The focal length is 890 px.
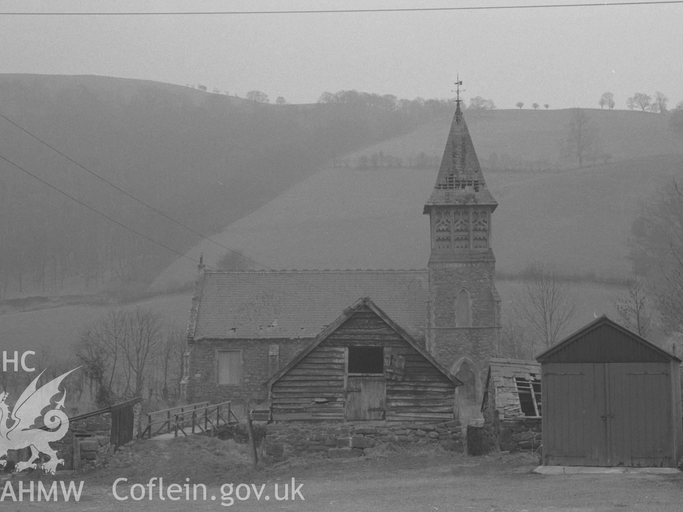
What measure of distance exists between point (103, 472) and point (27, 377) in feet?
113

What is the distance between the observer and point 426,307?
48.9m

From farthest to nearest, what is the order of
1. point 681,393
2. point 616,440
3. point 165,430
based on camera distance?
1. point 165,430
2. point 681,393
3. point 616,440

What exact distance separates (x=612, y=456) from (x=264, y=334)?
93.5 ft

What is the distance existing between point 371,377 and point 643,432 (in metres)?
8.48

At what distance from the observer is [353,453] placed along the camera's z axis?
2620cm

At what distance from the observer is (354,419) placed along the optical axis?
26.6m

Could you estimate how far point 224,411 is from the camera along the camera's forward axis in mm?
43861

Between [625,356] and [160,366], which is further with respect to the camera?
[160,366]

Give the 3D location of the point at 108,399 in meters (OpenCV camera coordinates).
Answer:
(-9.35, 5.78, 36.16)

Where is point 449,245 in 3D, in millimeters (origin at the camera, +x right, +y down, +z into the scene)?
(5950, -574, 48970)

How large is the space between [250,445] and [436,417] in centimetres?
655

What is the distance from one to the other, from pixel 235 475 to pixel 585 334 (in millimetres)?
10121

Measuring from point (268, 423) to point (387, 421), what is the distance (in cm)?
354

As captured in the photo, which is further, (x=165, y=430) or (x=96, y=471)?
(x=165, y=430)

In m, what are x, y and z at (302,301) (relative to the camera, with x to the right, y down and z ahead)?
(-2.16, 2.55, 49.97)

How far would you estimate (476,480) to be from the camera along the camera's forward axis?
20683 mm

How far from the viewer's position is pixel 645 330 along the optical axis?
167 ft

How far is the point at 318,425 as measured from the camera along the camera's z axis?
87.0 ft

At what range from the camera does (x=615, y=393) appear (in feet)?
70.2

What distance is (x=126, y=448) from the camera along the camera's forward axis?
2697 centimetres

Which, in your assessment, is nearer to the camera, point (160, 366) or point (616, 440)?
point (616, 440)

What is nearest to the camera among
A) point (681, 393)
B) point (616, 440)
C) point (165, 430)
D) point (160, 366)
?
point (616, 440)
